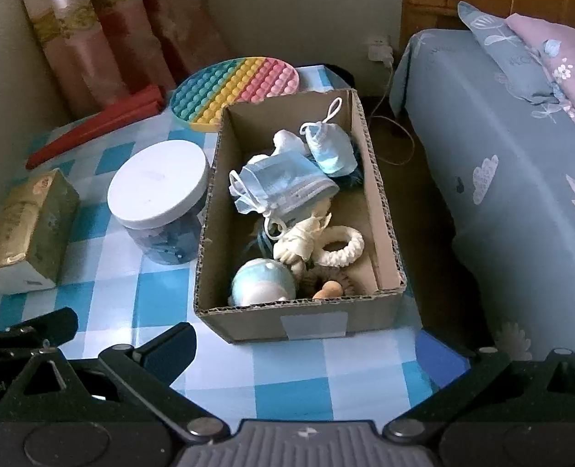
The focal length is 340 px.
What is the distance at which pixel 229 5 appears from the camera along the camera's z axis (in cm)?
95.9

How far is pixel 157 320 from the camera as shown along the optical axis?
0.28m

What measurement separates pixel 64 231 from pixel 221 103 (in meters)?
0.27

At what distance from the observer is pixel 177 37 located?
0.74 m

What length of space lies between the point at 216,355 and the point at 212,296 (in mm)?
55

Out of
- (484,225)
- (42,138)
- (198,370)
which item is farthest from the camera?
(484,225)

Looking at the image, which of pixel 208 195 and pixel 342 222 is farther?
pixel 342 222

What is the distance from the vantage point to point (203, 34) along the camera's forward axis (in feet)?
2.95

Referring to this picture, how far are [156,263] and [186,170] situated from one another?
0.10 meters

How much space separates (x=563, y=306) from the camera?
408 millimetres

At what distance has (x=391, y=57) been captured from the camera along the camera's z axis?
1108 millimetres

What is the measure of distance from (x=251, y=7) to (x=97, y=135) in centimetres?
80.3

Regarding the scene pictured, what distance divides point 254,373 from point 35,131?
0.65m

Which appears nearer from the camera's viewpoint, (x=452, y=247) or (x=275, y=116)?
(x=275, y=116)

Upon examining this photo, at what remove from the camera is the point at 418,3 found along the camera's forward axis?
31.81 inches

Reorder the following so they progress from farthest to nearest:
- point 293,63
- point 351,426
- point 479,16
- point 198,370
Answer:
point 293,63, point 479,16, point 198,370, point 351,426

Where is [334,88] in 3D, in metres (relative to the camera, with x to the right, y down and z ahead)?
(0.070, -0.228, 0.497)

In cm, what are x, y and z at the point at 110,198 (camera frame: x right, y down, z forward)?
(-16.1, -3.3, 28.0)

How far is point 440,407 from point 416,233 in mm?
957

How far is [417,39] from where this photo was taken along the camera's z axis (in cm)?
85.7

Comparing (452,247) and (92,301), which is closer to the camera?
(92,301)

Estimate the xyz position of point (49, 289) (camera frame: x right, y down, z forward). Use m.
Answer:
(-0.273, 0.060, 0.316)

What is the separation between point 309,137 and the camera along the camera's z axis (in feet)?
0.98
